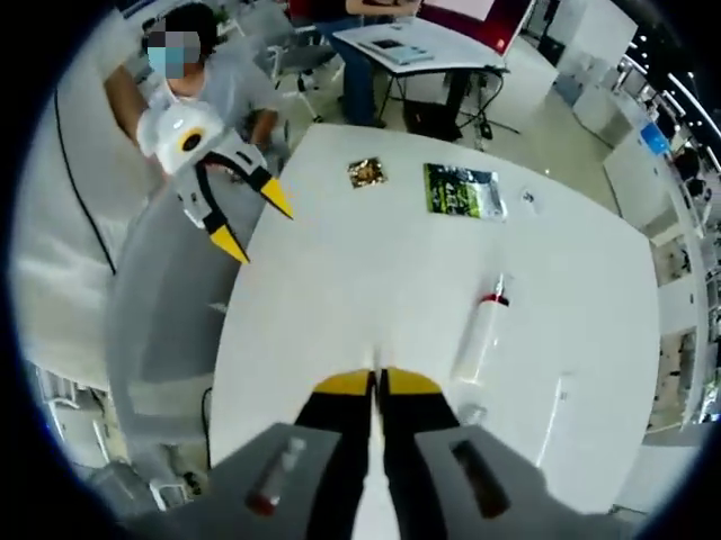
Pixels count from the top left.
**Question:** What's the depth to the bottle seen at x=482, y=338? Answer in a sentence.
**Answer:** Along the camera's viewing axis, the bottle seen at x=482, y=338 is 297 mm out.

**Question:** What's the depth to the point at x=507, y=191? Answer in a sentence.
**Answer:** Along the camera's viewing axis, the point at x=507, y=191 is 410 mm out.

**Question:** What's the depth to the point at x=442, y=300? Answer in a sentence.
**Answer:** Along the camera's viewing axis, the point at x=442, y=300 is 335 mm out.

